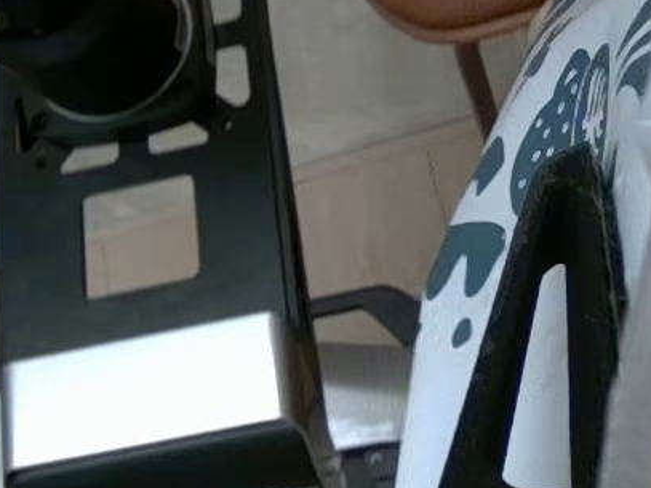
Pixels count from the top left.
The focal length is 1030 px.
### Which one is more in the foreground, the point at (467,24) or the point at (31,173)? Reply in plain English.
The point at (31,173), it seems.

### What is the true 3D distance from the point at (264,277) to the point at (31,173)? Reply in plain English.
It comes to 15.5 cm.

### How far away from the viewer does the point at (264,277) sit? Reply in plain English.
53.1 cm, roughly.

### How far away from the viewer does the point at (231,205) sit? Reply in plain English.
Depth: 55.1 cm.

